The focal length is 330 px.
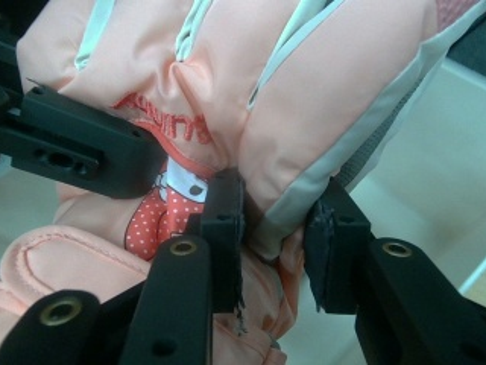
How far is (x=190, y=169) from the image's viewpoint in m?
0.103

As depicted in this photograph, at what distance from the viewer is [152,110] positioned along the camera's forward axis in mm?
100

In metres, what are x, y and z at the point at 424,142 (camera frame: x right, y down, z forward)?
(0.133, -0.030, 0.243)

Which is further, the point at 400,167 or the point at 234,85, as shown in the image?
the point at 400,167

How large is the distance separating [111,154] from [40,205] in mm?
163

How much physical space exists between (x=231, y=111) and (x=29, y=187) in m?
0.175

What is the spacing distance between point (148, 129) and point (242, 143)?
0.029 meters

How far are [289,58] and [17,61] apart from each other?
0.084m

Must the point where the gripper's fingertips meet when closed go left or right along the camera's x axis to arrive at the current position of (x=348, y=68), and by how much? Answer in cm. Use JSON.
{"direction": "right", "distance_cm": 1.9}

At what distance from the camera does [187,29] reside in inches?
3.78

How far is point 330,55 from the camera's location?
0.276ft

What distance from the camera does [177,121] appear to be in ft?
0.326

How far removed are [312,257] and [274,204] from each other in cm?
1.7

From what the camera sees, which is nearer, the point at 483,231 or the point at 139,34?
the point at 139,34

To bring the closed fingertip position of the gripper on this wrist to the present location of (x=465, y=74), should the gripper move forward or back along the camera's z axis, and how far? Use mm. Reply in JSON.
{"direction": "forward", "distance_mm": 77}

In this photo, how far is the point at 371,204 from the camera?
0.304 m

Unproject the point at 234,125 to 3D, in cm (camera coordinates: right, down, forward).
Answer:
(-0.3, -1.7, 10.0)

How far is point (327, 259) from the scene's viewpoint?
0.078 metres

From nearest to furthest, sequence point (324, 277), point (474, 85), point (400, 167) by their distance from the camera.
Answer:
point (324, 277) < point (474, 85) < point (400, 167)

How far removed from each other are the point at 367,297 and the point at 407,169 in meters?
0.233

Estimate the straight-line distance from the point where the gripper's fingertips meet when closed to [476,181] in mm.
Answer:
191

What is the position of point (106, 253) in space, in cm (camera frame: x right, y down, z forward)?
(-3.7, 1.9, 8.9)

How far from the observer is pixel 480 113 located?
195 millimetres

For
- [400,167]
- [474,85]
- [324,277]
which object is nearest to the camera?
[324,277]

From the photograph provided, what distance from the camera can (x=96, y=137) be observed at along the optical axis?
8.8cm

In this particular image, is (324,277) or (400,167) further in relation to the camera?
(400,167)

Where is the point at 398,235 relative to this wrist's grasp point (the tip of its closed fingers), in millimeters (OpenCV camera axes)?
(129, 37, 177)
